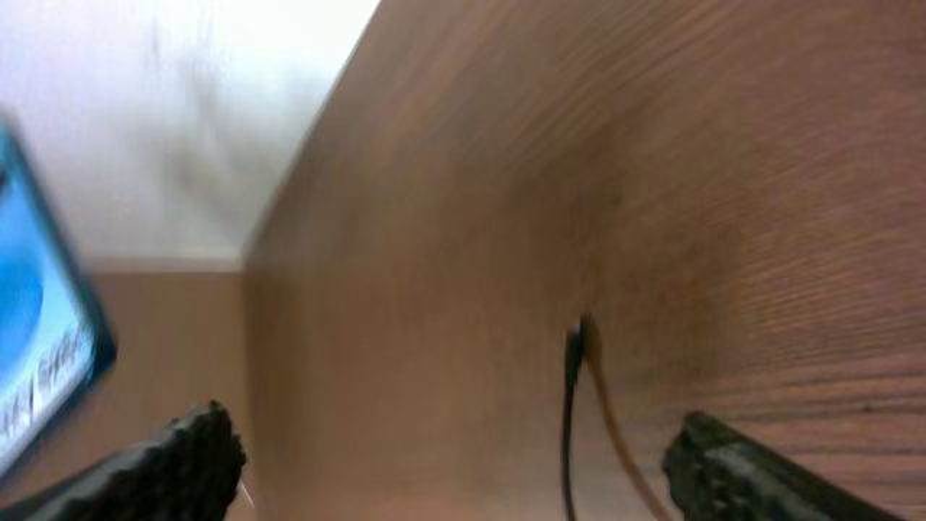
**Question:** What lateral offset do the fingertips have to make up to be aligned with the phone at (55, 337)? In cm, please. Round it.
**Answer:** 14 cm to the left

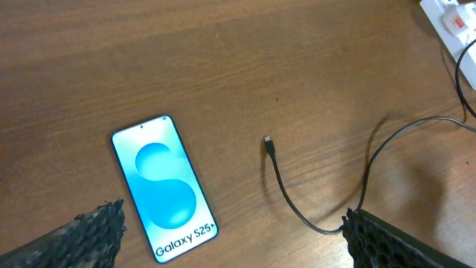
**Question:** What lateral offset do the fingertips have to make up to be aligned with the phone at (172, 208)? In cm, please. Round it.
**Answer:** 7 cm to the left

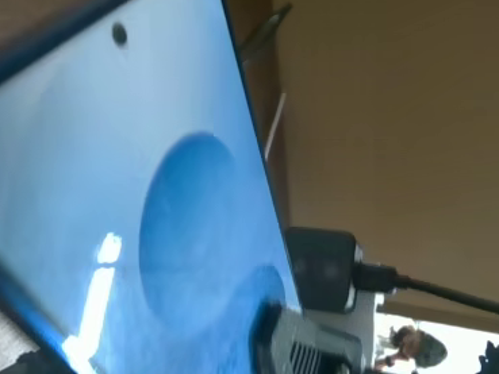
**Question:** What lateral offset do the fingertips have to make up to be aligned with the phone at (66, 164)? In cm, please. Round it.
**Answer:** 3 cm to the left

